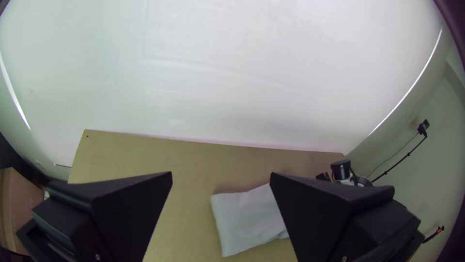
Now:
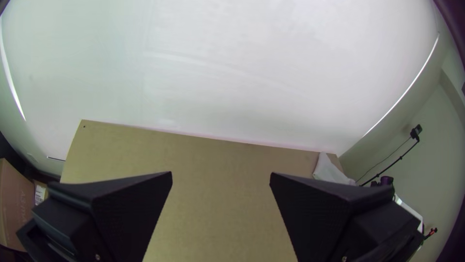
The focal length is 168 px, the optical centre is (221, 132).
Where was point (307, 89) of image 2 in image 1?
[309, 89]
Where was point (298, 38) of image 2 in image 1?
[297, 38]
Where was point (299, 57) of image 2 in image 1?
[299, 58]
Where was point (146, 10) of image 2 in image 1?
[138, 19]
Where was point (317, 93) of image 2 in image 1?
[320, 94]
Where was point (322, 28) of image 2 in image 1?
[322, 26]
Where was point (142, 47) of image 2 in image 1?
[137, 57]
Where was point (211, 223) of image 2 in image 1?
[213, 228]
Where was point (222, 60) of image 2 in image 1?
[219, 65]
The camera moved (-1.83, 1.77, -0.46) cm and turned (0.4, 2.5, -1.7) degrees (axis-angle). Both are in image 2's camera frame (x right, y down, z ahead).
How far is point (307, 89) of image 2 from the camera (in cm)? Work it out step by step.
Match in image 1: (309, 89)
Lens distortion: too large to triangulate
Depth ≈ 47.0 cm
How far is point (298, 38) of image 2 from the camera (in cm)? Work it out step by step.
Match in image 1: (297, 38)
Lens distortion: too large to triangulate
Depth ≈ 33.3 cm
